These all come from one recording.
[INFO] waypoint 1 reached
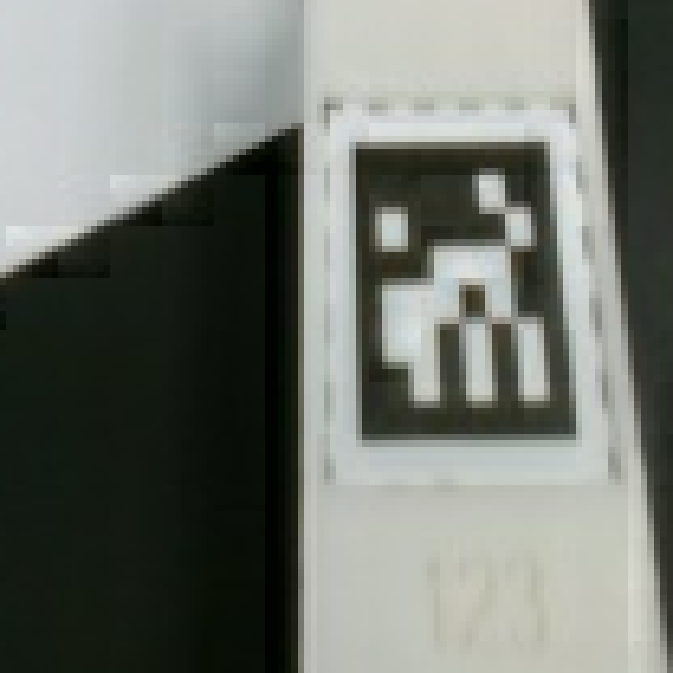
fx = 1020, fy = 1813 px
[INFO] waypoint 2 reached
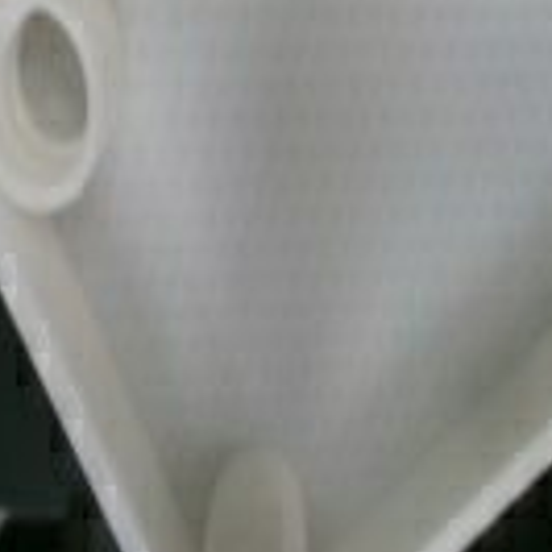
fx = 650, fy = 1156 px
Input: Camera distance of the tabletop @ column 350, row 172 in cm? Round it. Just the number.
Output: 20
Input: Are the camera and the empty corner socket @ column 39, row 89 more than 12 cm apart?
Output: Yep.
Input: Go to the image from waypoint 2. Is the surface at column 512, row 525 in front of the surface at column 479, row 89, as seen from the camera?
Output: Nope.
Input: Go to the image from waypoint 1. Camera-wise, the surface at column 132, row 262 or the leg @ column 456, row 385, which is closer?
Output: leg @ column 456, row 385
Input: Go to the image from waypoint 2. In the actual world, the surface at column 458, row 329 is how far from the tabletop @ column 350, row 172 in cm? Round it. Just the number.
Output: 5
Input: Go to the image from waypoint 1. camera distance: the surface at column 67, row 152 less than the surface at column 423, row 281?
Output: Nope.
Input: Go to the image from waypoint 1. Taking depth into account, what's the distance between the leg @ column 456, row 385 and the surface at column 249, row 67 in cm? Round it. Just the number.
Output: 6
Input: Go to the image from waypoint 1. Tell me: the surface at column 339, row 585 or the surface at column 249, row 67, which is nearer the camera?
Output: surface at column 339, row 585
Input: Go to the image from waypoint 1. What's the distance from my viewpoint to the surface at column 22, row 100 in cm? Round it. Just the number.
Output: 14
